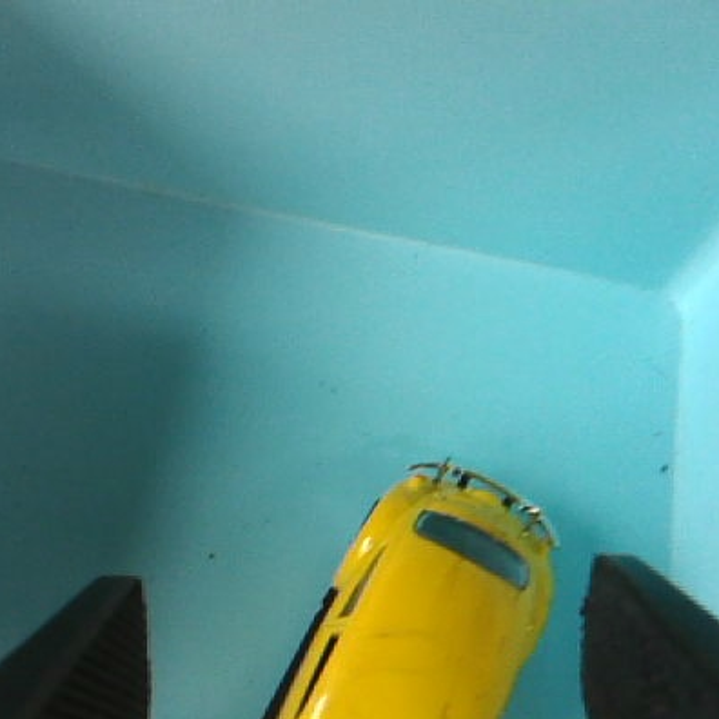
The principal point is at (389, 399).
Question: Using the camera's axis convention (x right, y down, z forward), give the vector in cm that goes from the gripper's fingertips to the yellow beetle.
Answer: [0.6, 2.4, 6.9]

